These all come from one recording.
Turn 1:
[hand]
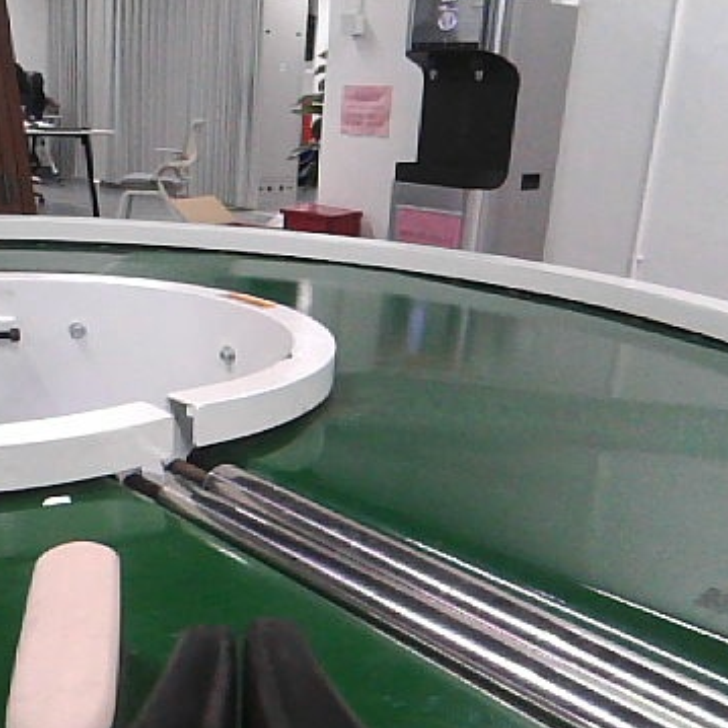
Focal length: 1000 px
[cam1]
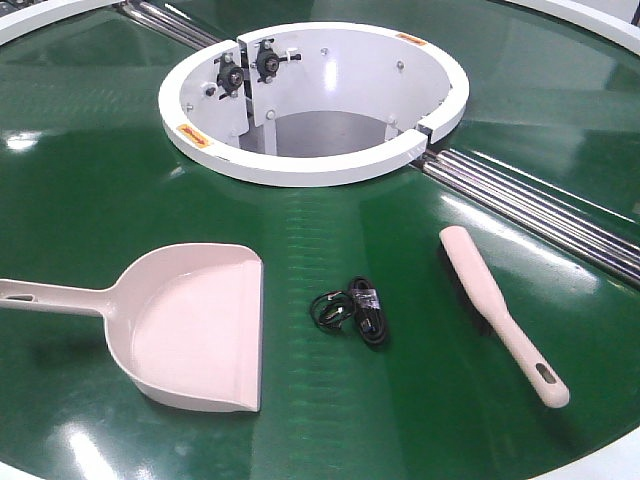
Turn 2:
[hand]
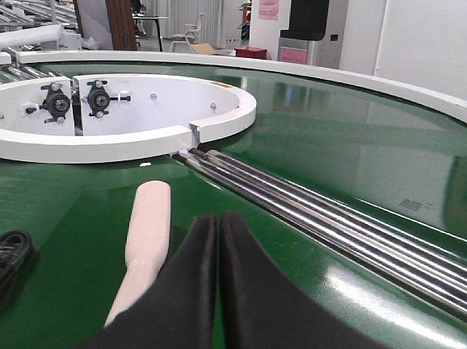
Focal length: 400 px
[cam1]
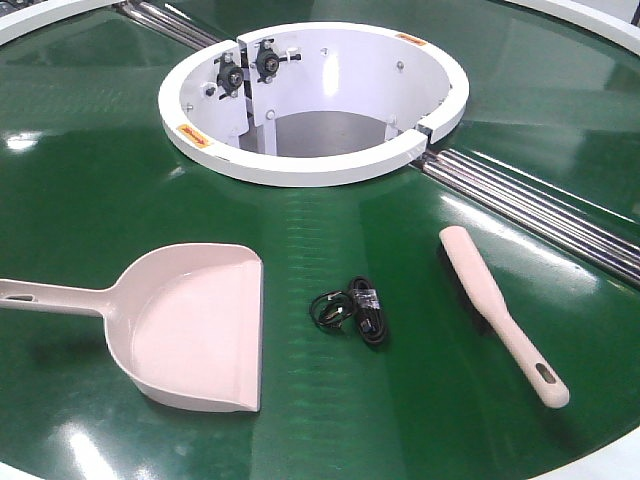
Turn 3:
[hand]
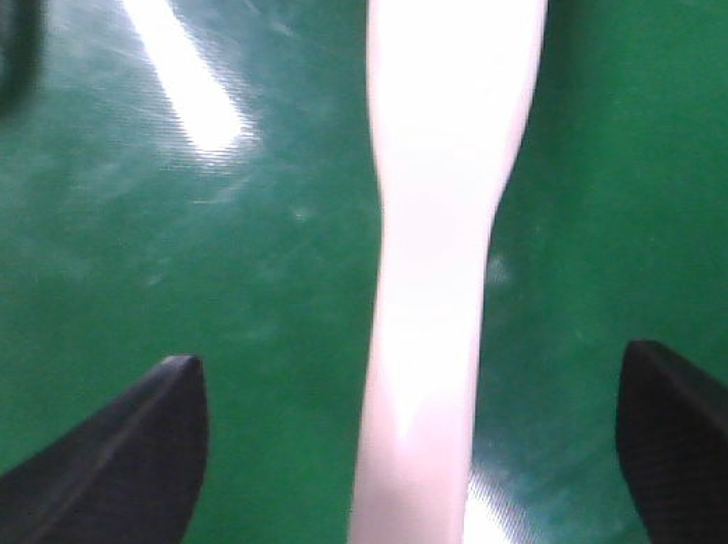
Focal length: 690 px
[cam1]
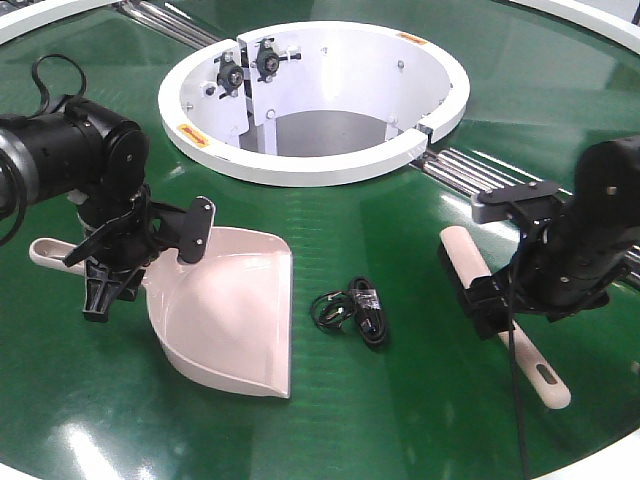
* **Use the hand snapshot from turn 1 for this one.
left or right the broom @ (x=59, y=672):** Left
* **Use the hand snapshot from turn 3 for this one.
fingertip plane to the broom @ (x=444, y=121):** 0.042 meters
